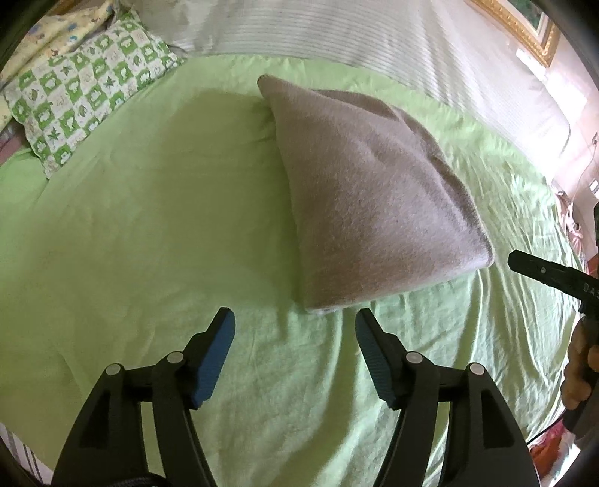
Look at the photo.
Give the 3D distance separating point x=274, y=94 and point x=255, y=413. (Unit: centimetres) Just the number. 32.5
Any idea how far point x=274, y=289 is from point x=432, y=305, in centimetres? Just the number. 16.1
Okay, point x=274, y=289 versus point x=255, y=413: which one's closer to the camera? point x=255, y=413
I want the one farther from the camera, point x=254, y=286 or point x=274, y=94. point x=274, y=94
How far is point x=304, y=420 from me, looking through this camera, in centimetres? Just the number. 14.0
How far does point x=432, y=305 lie from the point of view of this shot, in centimetres? Just the number. 20.5
Is point x=327, y=68 more than 18cm from where the picture was taken? Yes
